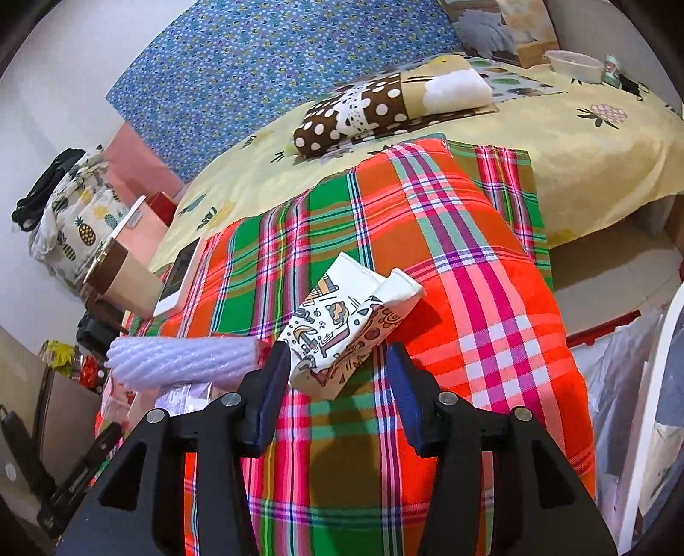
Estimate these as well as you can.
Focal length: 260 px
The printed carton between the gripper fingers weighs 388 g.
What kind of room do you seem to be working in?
A bedroom
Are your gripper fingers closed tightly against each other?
No, they're apart.
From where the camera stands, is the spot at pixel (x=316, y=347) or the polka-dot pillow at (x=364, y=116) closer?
spot at pixel (x=316, y=347)
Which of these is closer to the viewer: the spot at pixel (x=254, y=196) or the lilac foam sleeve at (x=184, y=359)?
lilac foam sleeve at (x=184, y=359)
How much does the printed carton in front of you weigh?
The printed carton weighs 388 g.
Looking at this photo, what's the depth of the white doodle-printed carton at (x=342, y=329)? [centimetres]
12.2
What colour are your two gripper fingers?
Your question is about my gripper fingers, and they are black.
